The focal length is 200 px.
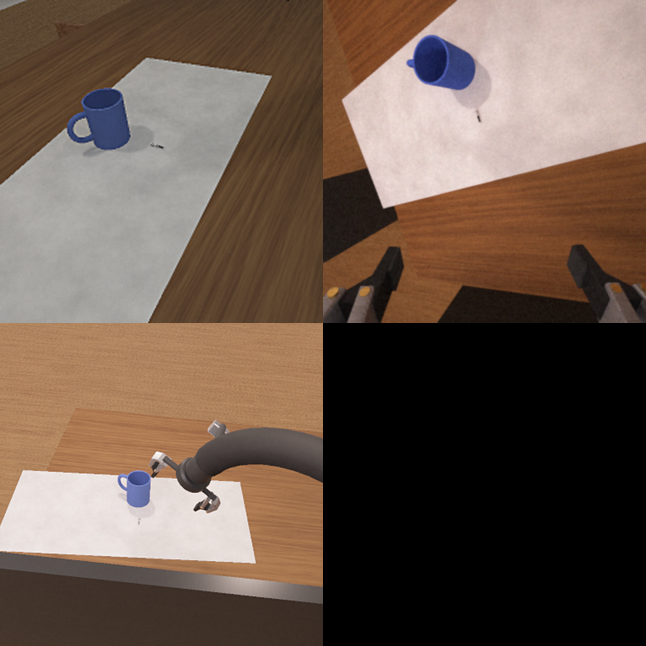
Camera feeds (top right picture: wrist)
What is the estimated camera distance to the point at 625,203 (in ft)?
0.968

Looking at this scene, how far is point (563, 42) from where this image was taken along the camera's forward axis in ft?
0.931

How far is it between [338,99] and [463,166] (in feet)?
7.360

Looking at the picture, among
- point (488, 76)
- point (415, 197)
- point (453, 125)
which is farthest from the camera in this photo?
point (415, 197)

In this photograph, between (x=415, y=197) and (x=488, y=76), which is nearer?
(x=488, y=76)

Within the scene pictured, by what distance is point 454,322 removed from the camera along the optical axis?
1.830ft

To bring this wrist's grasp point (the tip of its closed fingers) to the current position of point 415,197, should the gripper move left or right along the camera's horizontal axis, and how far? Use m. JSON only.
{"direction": "left", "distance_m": 0.167}

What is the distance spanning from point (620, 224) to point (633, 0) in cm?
28.8

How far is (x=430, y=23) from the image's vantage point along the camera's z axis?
35.9 centimetres

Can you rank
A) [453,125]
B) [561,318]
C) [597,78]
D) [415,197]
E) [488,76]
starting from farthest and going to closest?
[561,318], [415,197], [453,125], [488,76], [597,78]

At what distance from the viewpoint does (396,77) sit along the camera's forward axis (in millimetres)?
416

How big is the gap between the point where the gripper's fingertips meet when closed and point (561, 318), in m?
0.525

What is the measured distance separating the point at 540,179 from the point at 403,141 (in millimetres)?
307

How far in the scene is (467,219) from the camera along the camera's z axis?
41.6 cm

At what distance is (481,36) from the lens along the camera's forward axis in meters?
0.327

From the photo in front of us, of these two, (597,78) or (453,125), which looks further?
(453,125)

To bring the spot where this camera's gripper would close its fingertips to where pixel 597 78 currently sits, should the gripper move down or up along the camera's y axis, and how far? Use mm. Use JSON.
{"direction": "up", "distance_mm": 170}

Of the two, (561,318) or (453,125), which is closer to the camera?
(453,125)

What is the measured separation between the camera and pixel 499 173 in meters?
0.365

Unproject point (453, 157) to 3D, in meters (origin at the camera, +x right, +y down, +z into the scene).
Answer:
(-0.064, -0.008, 0.399)

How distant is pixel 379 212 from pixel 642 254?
6.100 feet

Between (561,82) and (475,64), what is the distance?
0.143m

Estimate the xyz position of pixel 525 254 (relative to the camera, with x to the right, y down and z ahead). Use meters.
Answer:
(0.074, 0.173, 0.378)

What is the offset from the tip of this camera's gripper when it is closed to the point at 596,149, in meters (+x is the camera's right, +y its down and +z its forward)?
(0.157, -0.077, 0.166)

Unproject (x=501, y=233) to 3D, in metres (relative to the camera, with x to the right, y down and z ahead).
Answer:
(0.032, 0.139, 0.390)

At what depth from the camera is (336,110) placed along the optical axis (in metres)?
2.019

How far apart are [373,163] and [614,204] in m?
0.520
